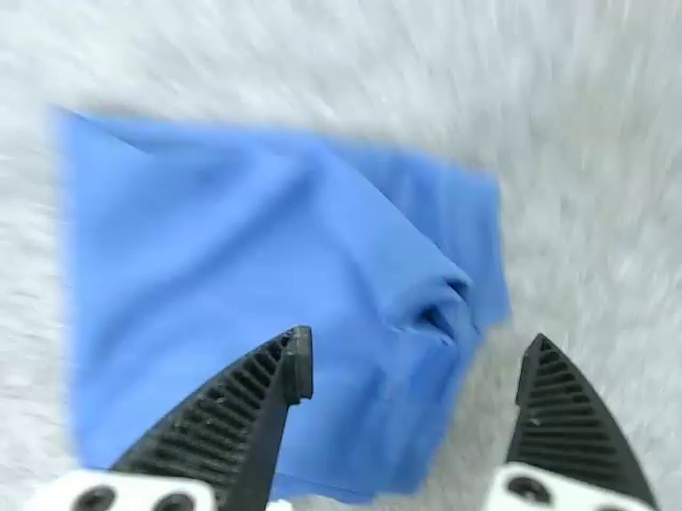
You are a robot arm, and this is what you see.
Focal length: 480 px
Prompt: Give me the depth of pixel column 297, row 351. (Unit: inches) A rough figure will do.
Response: About 5 in.

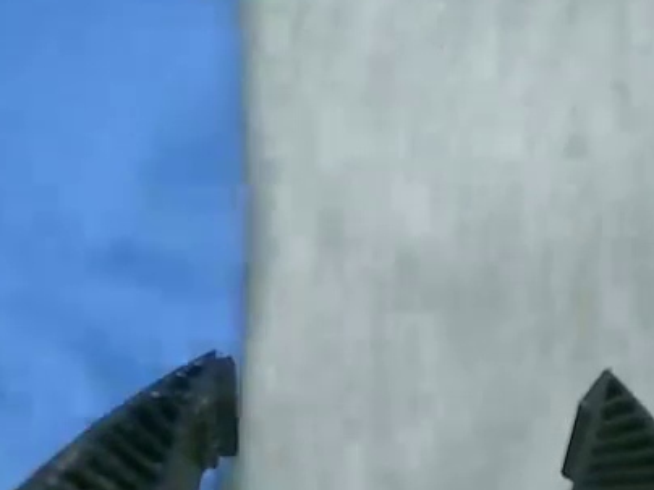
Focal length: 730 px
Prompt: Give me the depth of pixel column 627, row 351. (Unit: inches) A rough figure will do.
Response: About 7 in.

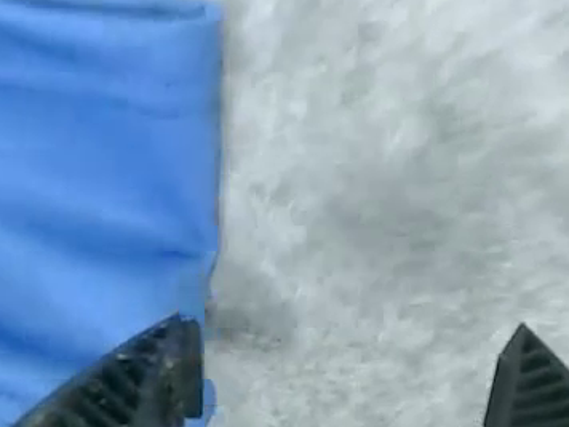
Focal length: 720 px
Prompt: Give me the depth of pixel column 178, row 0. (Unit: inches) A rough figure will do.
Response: About 5 in.

